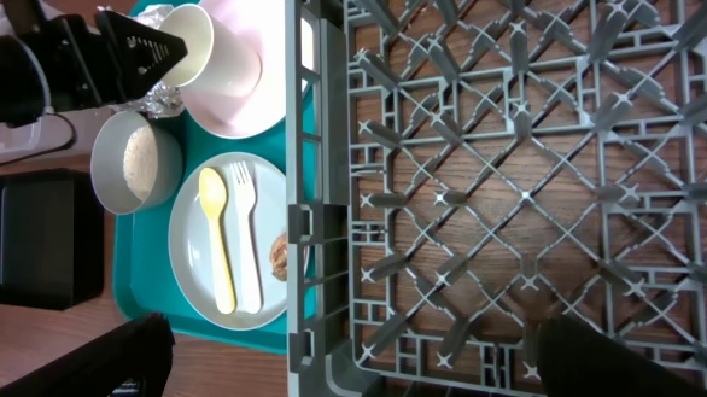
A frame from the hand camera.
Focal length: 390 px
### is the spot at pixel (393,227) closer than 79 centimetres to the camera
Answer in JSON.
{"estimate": true}

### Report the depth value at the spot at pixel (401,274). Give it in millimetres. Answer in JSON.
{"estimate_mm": 352}

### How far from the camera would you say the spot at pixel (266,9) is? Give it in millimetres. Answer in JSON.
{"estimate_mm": 420}

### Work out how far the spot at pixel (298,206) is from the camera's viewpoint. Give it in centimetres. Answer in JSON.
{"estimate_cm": 30.1}

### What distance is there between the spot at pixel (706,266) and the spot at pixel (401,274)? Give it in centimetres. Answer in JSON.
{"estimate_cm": 21.4}

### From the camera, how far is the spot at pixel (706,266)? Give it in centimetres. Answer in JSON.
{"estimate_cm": 25.6}

